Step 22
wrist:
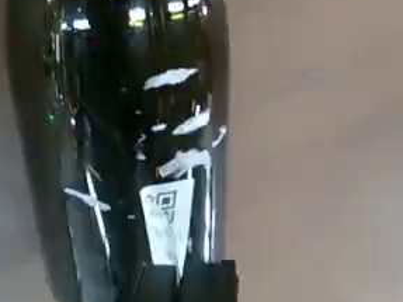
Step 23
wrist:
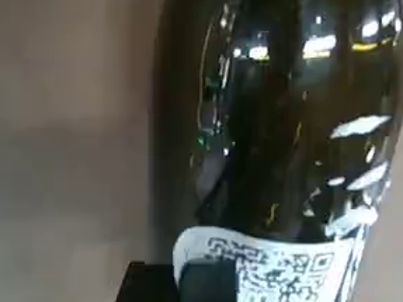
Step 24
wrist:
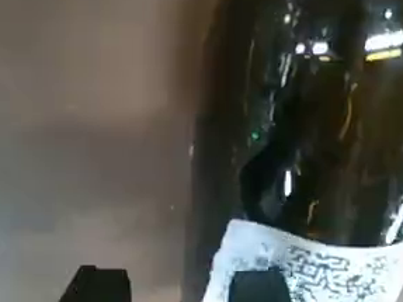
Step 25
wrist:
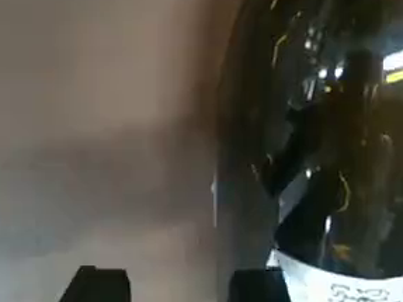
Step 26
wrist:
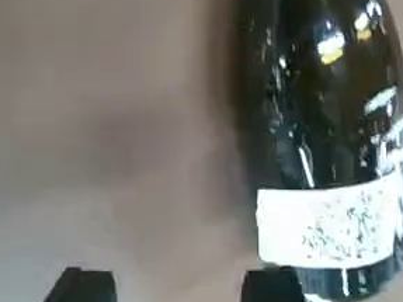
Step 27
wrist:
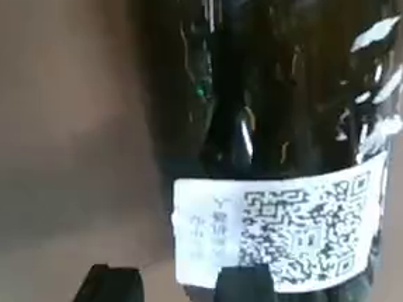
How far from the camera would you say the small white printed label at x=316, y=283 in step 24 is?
16.5 centimeters
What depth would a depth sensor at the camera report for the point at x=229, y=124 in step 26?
30.2 centimeters
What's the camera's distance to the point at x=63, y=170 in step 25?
19.0 centimeters
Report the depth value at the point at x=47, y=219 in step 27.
21.7 centimeters
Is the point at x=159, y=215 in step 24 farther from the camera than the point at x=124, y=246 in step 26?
No
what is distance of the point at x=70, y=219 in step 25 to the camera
20.3 centimeters
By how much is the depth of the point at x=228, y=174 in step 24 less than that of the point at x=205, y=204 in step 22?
5.7 centimeters
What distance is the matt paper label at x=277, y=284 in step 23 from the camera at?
16.9 centimeters
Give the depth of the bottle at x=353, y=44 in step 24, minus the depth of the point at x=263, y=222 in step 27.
-3.1 centimeters
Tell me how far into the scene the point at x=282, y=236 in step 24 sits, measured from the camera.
16.0 centimeters
